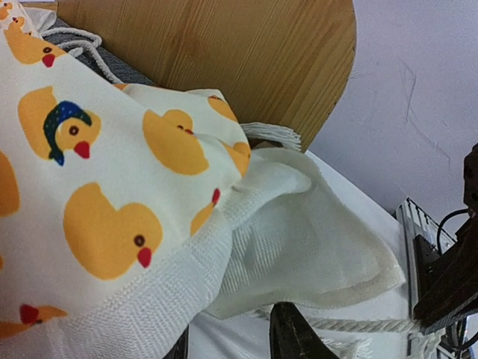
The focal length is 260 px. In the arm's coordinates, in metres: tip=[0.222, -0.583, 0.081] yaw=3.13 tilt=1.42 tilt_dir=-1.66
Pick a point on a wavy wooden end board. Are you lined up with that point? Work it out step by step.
Wavy wooden end board: at (278, 56)
Spot straight below the gripper: (183, 345)
Offset right in the image ≈ -0.005 m (measured in the arm's xy plane; from this camera angle, the point appears right of the landing spot)
Offset up in the image ≈ 0.112 m
Image right, in the arm's axes = (cos(yaw), sin(yaw)) = (cos(3.13), sin(3.13)) = (-1.000, 0.012)
Image up, in the arm's axes = (-sin(yaw), cos(yaw)) = (-0.012, -1.000)
Move = offset right × image right + offset up × image up = -0.005 × (-1.000, 0.012) + 0.112 × (-0.012, -1.000) = (0.004, -0.112) m
Goal = tip + move = (0.222, -0.583) + (0.004, -0.112) = (0.226, -0.695) m
Length of the move = √(0.004² + (-0.112)²) = 0.112 m
Lined up (within 0.02 m)? 0.112 ≥ 0.02, so no
